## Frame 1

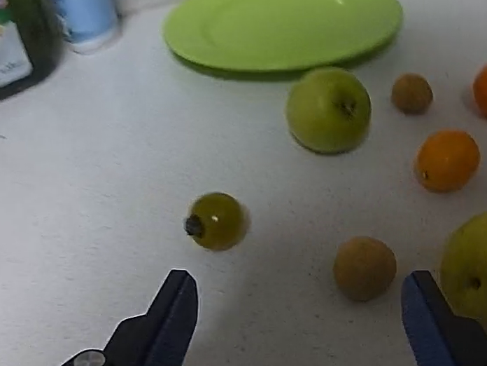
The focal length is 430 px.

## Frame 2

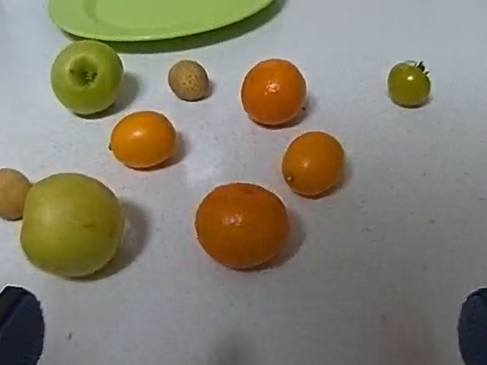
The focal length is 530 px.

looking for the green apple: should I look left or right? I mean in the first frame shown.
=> right
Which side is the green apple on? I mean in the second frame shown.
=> left
